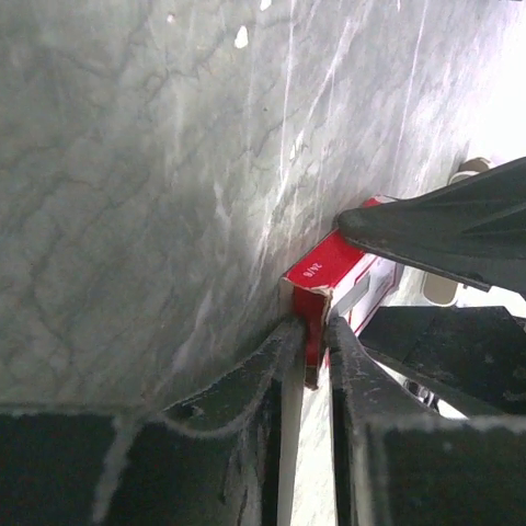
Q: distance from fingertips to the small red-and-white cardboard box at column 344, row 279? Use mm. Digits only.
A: 18
